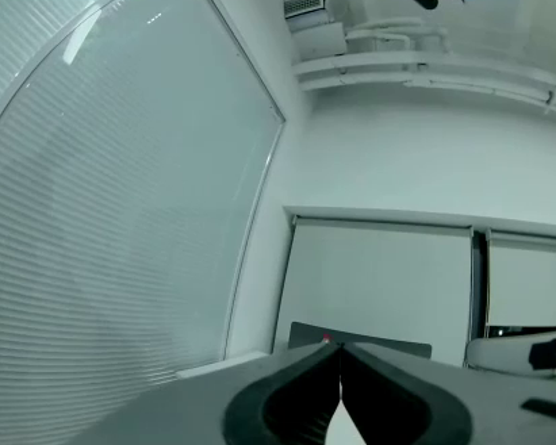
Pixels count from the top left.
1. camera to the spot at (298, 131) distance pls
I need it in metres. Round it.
The spot at (298, 131) appears at a camera distance of 1.6 metres.
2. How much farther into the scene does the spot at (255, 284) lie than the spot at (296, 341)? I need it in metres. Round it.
In this image, the spot at (255, 284) is behind the spot at (296, 341) by roughly 0.2 metres.
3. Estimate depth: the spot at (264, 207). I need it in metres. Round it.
In this image, the depth of the spot at (264, 207) is roughly 1.3 metres.
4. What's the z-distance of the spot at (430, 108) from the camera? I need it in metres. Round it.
The spot at (430, 108) is at a depth of 1.2 metres.
